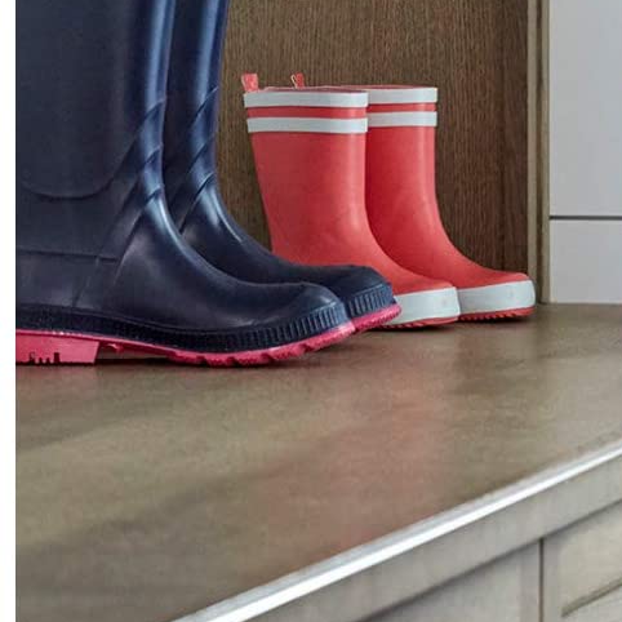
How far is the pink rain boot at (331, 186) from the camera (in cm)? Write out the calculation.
Edge pixels: (244, 74), (455, 321)
Physical size ≈ 25.6 cm
Apparent size = √((455 − 244)² + (321 − 74)²) = 325 px
Focal length ≈ 4370 px
Distance = focal length × physical size / apparent size = 4370 × 25.6 / 325 = 344.2 cm
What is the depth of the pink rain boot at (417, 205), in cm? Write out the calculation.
Edge pixels: (366, 86), (485, 319)
Physical size ≈ 21.0 cm
Apparent size = √((485 − 366)² + (319 − 86)²) = 262 px
Distance = focal length × physical size / apparent size = 4370 × 21.0 / 262 = 350.3 cm
